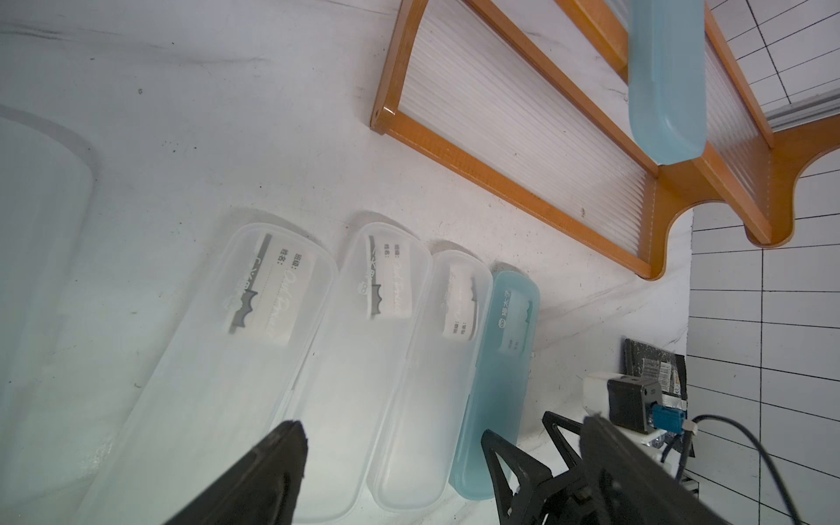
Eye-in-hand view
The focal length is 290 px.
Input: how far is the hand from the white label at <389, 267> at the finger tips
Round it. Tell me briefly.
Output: 18 cm from the fingertips.
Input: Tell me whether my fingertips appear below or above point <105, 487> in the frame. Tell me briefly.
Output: In the frame, the fingertips are above point <105, 487>.
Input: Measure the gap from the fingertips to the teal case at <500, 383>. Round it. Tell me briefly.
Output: 24 cm away.
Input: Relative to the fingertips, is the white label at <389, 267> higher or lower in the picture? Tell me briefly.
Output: In the picture, the white label at <389, 267> appears higher than the fingertips.
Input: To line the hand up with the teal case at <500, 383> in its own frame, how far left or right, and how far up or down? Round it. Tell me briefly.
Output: It's 7 cm right and 16 cm down.
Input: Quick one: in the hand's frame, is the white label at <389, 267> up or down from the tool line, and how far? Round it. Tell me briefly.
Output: Shift 4 cm down.
